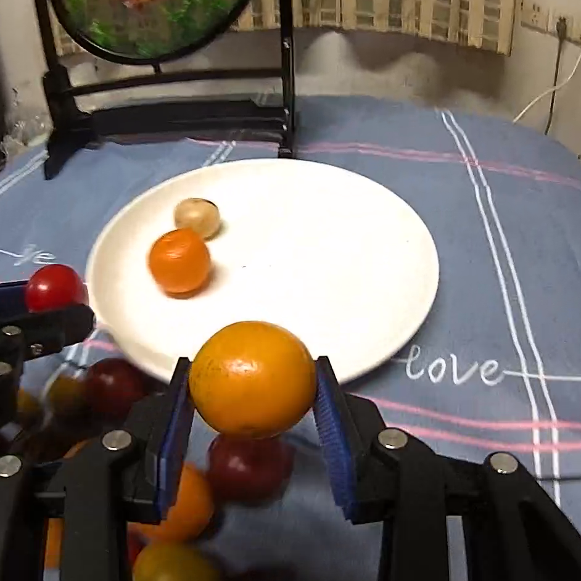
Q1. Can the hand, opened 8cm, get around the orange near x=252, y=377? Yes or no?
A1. Yes.

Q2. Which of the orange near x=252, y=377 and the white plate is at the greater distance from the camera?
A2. The white plate.

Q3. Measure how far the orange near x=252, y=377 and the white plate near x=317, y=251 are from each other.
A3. 21.0cm.

